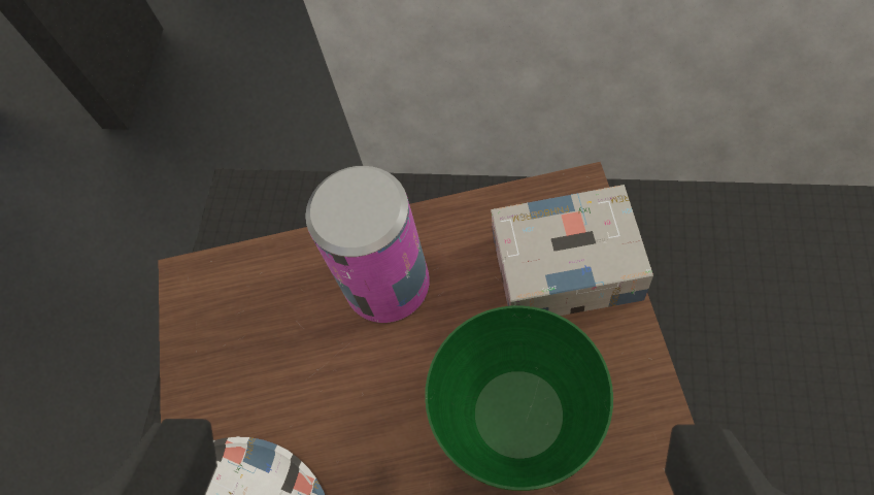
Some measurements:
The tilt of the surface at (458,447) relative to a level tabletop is 62°.
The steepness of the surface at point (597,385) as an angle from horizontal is 69°.
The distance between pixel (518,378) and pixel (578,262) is 0.09 meters.
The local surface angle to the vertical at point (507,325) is 20°.
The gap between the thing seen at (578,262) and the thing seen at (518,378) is 0.01 meters.
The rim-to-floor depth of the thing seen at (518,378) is 0.05 meters.
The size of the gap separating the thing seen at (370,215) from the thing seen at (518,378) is 0.05 meters.
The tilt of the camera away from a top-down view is 27°.
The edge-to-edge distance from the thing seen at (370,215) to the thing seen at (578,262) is 0.05 meters.
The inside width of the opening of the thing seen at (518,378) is 0.11 meters.
